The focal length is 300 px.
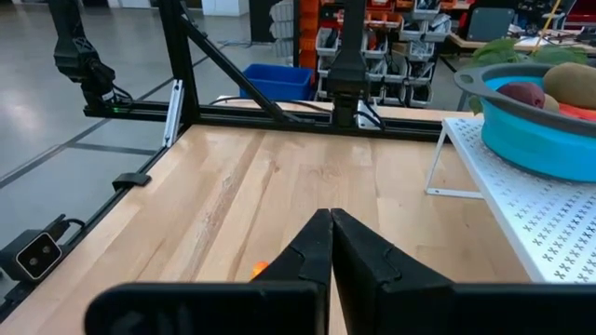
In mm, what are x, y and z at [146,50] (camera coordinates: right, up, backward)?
(-2093, 1625, -4094)

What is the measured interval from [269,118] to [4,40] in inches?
240.79

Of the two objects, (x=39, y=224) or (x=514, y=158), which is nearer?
(x=514, y=158)

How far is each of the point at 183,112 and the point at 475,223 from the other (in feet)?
2.063

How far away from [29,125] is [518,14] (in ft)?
13.651

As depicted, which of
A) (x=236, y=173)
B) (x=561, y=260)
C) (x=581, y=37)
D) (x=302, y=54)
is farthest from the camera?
(x=302, y=54)

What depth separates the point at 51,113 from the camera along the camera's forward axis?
2.742 m

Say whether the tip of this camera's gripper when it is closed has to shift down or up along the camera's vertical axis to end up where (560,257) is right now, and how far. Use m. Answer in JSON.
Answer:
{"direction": "down", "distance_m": 0.052}

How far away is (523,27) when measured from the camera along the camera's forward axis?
92.03 inches

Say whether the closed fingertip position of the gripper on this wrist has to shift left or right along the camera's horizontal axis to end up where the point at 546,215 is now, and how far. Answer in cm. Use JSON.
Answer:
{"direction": "right", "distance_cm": 21.9}

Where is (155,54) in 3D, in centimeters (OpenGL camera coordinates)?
(-189.1, 151.5, -394.2)

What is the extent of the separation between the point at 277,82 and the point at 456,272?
226.2 cm

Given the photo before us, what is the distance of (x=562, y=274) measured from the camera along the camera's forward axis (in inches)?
8.85

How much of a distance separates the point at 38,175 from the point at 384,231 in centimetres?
241.2

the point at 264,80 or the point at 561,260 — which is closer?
the point at 561,260

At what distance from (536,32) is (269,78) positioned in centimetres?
203.8

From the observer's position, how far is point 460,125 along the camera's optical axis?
0.433m

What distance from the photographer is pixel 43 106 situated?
9.414ft

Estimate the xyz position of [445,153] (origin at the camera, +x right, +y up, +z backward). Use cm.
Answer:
(30.7, 3.4, -63.1)

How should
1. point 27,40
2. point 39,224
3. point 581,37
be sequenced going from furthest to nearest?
point 27,40, point 581,37, point 39,224

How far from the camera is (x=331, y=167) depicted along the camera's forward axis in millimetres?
584

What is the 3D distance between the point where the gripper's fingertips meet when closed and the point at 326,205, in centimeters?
38.6

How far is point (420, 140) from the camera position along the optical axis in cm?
67.1

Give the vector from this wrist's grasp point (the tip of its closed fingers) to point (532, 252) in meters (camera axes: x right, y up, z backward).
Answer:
(0.178, -0.049, -0.133)

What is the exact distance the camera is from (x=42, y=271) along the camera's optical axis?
1.191 feet

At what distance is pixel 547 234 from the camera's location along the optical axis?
259 millimetres
